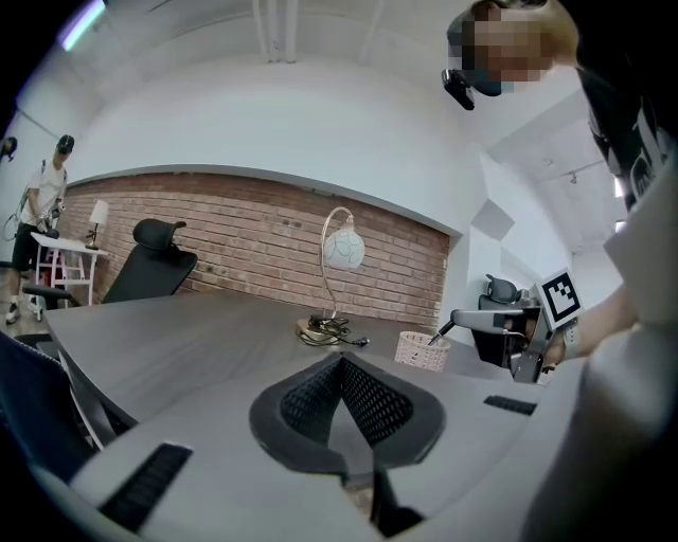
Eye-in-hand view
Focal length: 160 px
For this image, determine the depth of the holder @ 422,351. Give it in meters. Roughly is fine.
0.21m
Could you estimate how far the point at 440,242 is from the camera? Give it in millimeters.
1067mm
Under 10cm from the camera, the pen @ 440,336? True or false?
false
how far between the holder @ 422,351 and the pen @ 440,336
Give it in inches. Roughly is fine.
2in
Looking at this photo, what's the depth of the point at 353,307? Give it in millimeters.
920mm
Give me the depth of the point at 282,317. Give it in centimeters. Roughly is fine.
57cm
